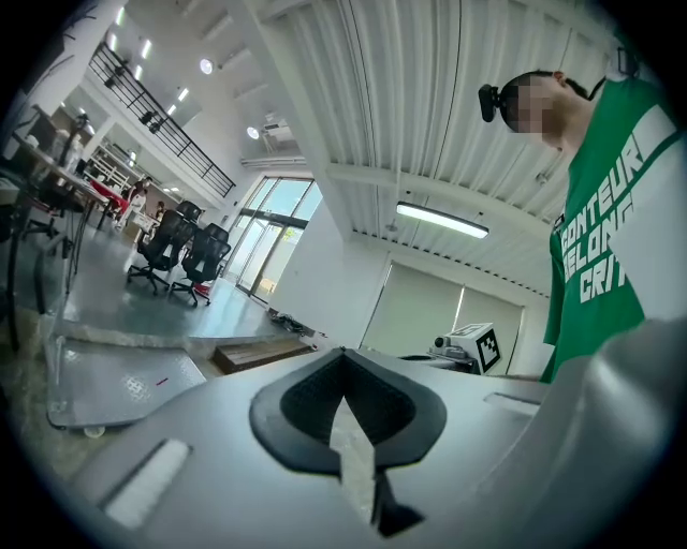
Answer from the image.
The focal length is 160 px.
Which is further off, the surface at (467, 226) or the surface at (316, 273)? Return JSON. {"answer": "surface at (316, 273)"}
The surface at (222, 246) from the surface at (396, 276), distance? In meters, please. Return JSON. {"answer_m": 3.27}
Which is nearer to the camera, would you say: the surface at (222, 246) or the surface at (252, 167)? Return JSON. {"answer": "surface at (222, 246)"}
